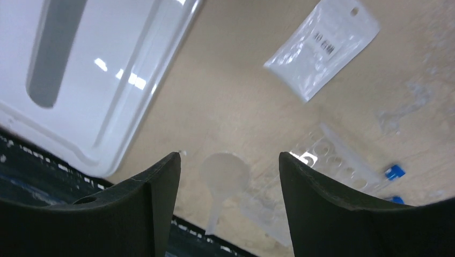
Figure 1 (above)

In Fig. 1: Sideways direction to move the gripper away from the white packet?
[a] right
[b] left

b

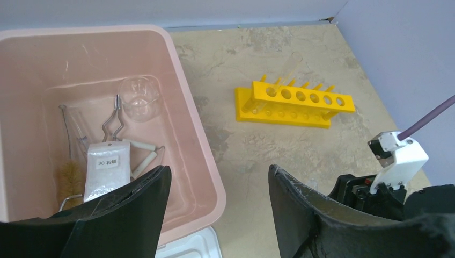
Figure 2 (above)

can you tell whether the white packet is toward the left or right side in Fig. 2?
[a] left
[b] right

a

